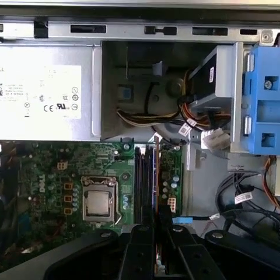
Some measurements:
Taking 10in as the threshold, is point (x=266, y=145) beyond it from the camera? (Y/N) N
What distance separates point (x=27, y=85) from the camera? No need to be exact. roughly 0.19m
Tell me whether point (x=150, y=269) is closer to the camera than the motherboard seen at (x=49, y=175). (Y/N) Y
